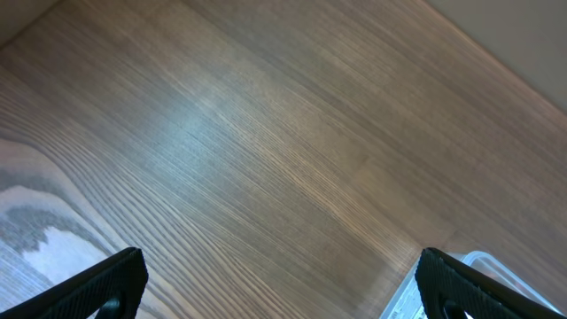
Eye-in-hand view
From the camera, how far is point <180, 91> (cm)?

39.2 centimeters.

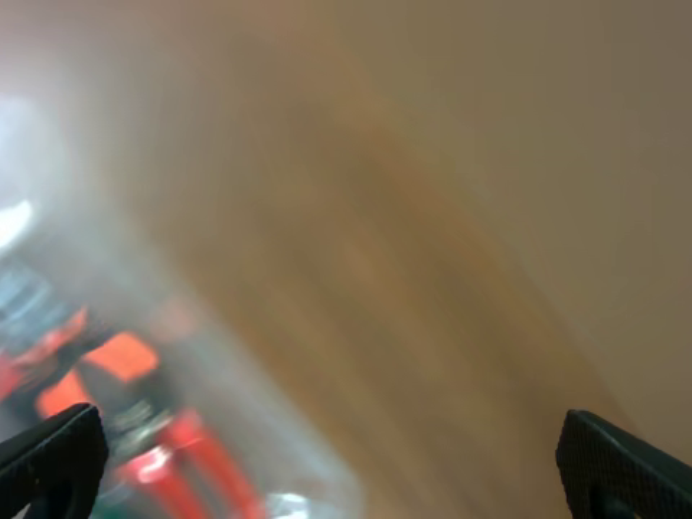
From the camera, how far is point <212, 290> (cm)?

37.6 centimeters.

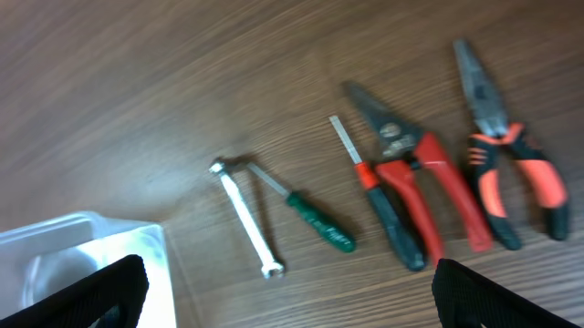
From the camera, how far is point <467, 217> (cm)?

22.7 centimeters.

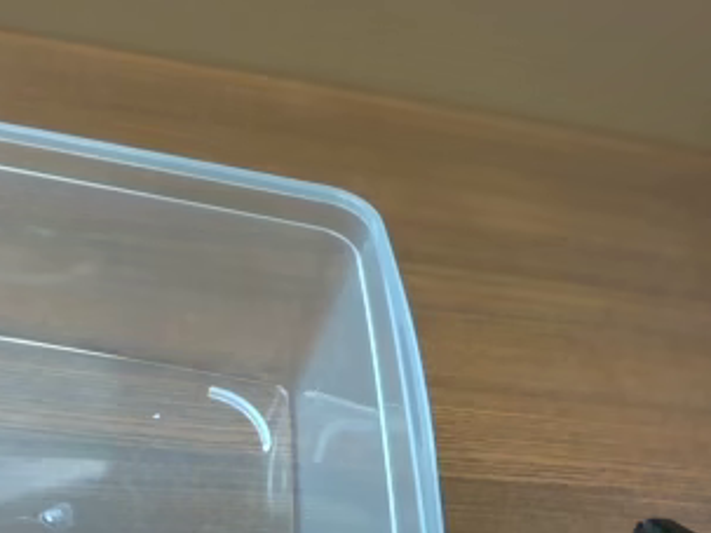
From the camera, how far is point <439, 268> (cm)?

45.1 centimeters.

